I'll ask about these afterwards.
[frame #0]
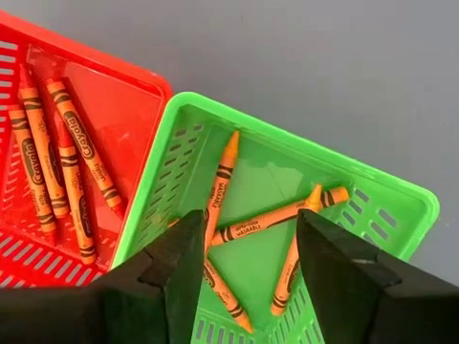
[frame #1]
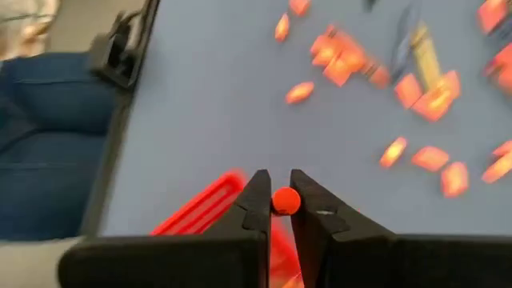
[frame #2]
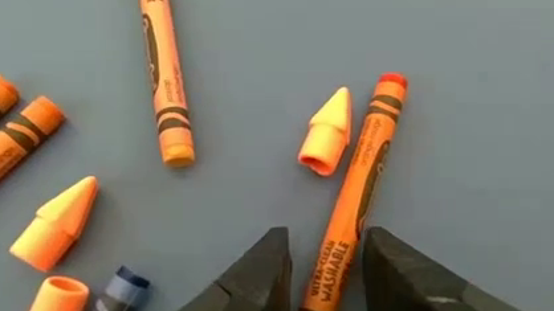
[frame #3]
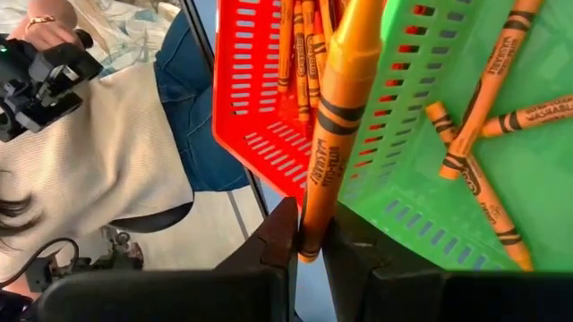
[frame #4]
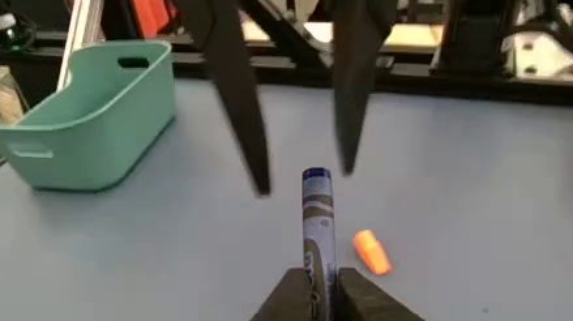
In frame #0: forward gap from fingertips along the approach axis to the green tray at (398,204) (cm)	2.4
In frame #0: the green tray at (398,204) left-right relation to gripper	right
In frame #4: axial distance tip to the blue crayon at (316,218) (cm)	0.9
